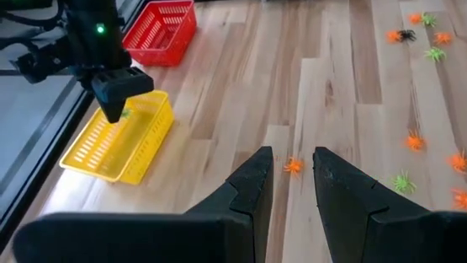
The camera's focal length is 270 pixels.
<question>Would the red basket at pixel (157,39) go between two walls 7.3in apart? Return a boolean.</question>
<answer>True</answer>
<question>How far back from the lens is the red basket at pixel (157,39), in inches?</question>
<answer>About 24.2in.</answer>
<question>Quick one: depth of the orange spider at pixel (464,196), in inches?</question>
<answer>About 13.0in.</answer>
